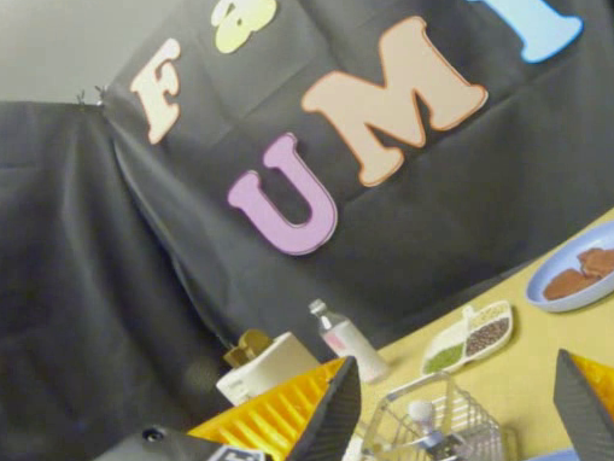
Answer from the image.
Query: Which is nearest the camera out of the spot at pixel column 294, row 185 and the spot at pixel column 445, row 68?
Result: the spot at pixel column 445, row 68
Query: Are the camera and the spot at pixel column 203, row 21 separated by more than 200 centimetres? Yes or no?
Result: no
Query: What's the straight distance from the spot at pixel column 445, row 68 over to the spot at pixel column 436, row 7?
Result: 18 centimetres
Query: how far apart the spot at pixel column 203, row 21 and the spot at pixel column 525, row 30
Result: 100 centimetres
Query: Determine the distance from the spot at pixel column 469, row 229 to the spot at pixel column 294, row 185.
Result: 46 centimetres
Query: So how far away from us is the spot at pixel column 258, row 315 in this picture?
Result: 114 centimetres
